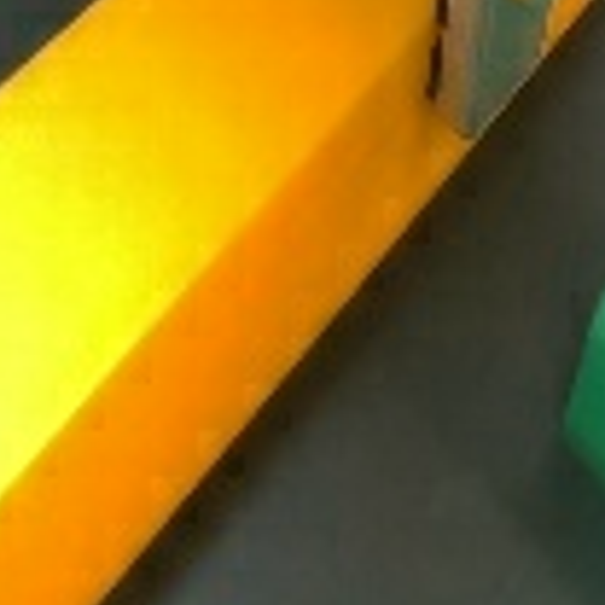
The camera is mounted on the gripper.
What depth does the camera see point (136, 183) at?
Approximately 11.5 centimetres.
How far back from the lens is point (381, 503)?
The camera is 16.2 centimetres from point (381, 503).
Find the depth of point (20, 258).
The camera is 11.0 centimetres from point (20, 258).
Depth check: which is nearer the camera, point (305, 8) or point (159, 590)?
point (305, 8)
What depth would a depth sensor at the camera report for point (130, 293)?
Estimated at 10.9 centimetres.
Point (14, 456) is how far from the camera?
The camera is 10.1 centimetres from point (14, 456).
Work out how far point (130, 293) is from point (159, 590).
The distance is about 6.1 centimetres.
